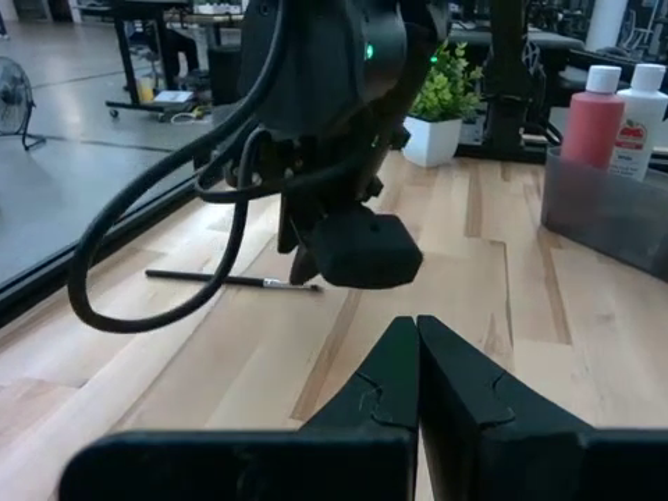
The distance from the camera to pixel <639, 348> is 12.2 inches.
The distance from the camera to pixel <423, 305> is 14.2 inches.
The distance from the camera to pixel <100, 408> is 10.9 inches.
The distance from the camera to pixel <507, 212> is 20.5 inches.
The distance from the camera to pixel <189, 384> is 11.6 inches.
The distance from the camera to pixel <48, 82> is 197.2 inches.
